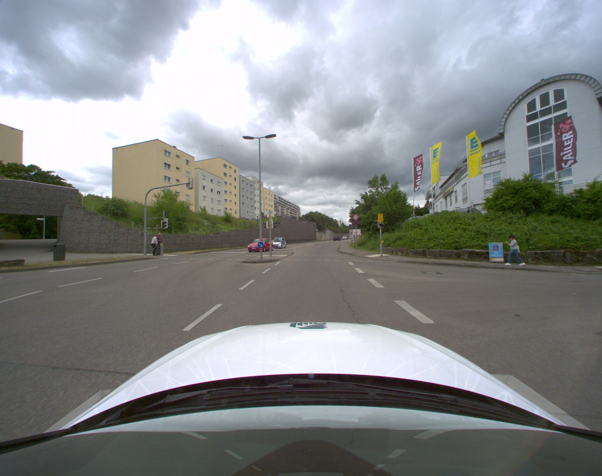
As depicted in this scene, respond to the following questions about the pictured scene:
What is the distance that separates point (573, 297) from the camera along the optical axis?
5.66 metres

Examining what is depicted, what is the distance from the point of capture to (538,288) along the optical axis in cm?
664

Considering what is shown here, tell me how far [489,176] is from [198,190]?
57.5 m

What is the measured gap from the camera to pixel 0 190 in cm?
1960

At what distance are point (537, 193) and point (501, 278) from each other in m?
11.6

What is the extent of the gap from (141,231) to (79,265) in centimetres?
1033

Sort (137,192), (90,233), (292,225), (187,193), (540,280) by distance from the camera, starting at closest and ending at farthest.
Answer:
(540,280) → (90,233) → (137,192) → (187,193) → (292,225)

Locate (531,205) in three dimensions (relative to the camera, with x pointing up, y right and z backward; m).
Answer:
(2.13, 15.70, -15.59)

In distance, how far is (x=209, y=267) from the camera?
37.7ft

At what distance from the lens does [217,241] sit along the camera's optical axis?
30.0 meters

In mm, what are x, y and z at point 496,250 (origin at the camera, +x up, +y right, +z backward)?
(-775, 11020, -12951)

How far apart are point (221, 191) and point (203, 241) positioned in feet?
135

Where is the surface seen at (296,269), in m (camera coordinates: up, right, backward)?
(-1.54, -0.39, -10.72)

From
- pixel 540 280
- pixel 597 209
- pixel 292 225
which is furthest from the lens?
pixel 292 225

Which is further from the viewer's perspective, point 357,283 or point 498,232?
point 498,232

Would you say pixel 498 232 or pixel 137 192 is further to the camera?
pixel 137 192

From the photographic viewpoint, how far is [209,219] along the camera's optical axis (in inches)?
1377

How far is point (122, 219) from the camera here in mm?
22992

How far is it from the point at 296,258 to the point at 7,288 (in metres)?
12.7

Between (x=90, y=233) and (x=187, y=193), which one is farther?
(x=187, y=193)

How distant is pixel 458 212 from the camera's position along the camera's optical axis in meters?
18.4

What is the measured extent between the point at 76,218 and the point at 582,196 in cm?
3811

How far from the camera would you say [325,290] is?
6.48 meters
